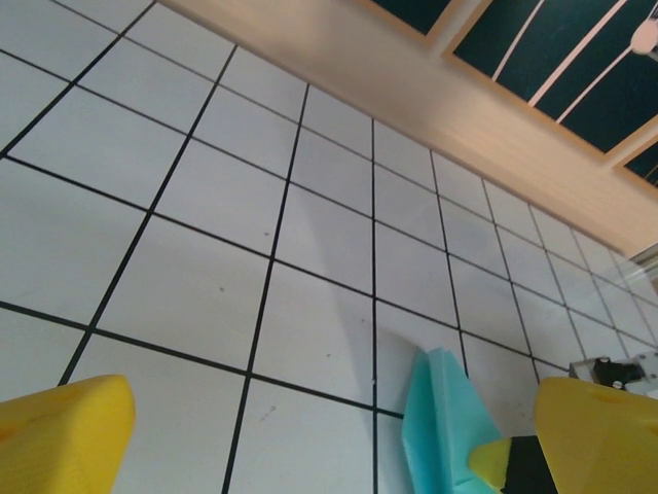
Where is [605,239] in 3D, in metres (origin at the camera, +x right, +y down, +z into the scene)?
(0.518, -0.019, 0.751)

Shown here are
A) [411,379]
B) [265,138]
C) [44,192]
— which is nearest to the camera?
[44,192]

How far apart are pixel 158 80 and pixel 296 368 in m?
0.303

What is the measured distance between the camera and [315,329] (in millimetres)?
314

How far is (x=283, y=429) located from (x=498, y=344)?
256mm

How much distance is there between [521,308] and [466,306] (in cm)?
9.7

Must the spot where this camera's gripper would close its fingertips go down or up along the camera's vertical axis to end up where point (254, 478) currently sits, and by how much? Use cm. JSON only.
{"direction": "down", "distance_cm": 9.8}

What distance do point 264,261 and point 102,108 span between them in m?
0.188

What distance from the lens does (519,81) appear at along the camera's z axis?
0.552 metres

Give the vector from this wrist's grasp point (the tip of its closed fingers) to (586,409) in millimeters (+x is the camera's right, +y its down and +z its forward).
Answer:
(49, -3, -16)

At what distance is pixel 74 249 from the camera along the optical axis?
0.259 meters

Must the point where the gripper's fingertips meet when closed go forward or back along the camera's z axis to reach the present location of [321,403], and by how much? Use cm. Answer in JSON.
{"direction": "forward", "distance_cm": 18.8}

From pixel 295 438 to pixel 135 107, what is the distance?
0.303 metres

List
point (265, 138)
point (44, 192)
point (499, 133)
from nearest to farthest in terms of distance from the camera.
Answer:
point (44, 192) < point (265, 138) < point (499, 133)

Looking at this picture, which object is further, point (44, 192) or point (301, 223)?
point (301, 223)

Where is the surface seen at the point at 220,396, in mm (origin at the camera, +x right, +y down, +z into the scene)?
(-66, 91, 252)

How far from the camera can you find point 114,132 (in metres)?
0.329

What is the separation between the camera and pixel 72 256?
25.6 cm

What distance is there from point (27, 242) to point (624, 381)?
15.71 inches

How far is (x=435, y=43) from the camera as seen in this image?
1.709ft

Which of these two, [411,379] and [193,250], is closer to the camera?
[193,250]

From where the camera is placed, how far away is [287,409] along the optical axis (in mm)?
267

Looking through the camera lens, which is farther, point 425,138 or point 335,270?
point 425,138

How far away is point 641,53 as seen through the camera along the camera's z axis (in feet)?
1.702

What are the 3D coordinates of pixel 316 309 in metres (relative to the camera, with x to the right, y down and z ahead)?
(-0.009, 0.048, 0.326)

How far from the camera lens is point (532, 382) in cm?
40.5

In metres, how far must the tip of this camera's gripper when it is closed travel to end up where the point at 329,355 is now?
0.218
